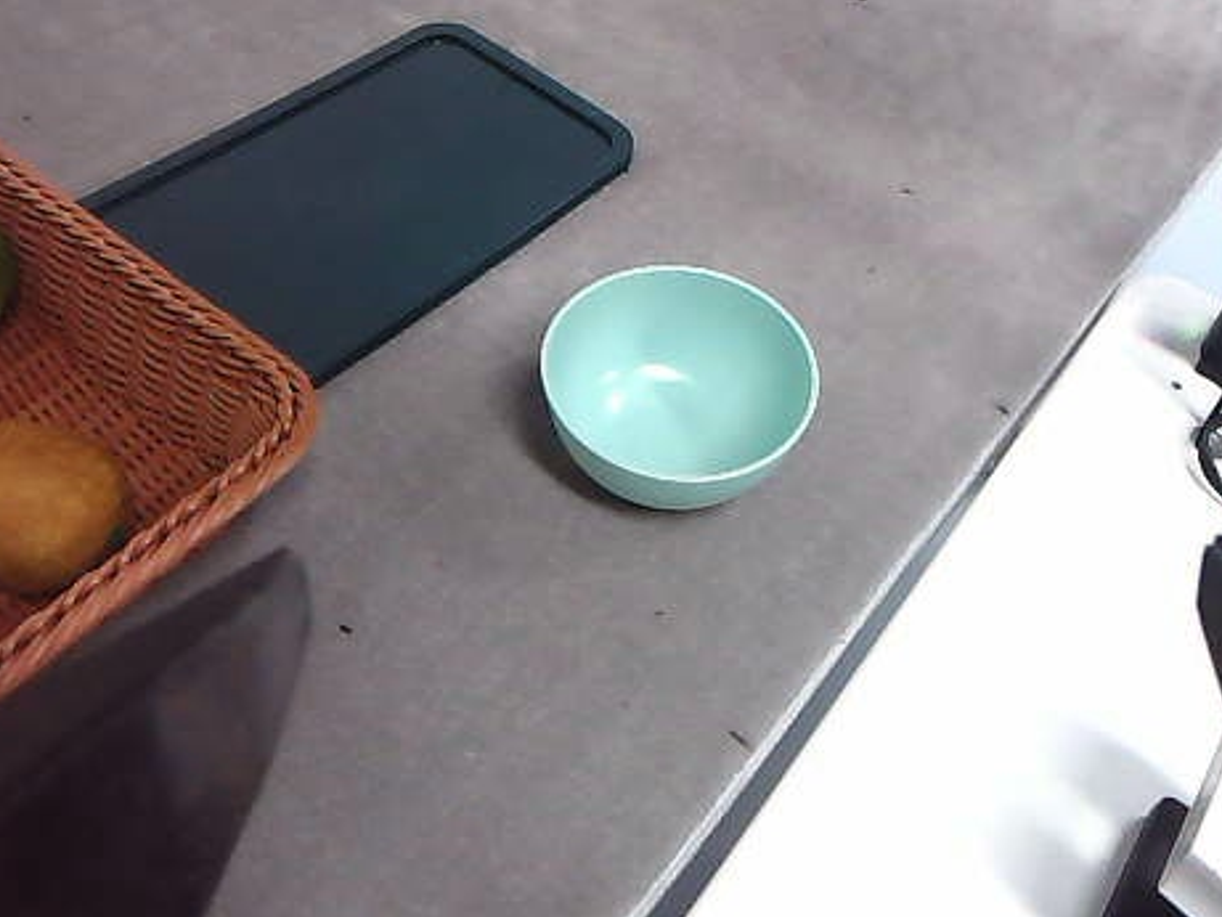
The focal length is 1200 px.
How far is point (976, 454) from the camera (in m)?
0.58
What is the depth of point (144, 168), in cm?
61.9
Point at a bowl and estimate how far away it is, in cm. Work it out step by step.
Location: (679, 385)
Edge pixels: (679, 266), (679, 510)
Size in pixels = 510 - 266 = 244 px
Physical size ~ 11.4 cm
Depth = focal length * physical size / size in pixels = 1200 * 11.4 / 244 = 56.1 cm
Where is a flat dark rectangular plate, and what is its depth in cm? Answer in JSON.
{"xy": [369, 192], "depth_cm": 63.2}
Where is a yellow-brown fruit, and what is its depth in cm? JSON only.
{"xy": [27, 502], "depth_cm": 42.8}
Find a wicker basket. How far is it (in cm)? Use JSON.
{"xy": [155, 369], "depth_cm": 50.1}
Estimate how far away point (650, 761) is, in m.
0.46
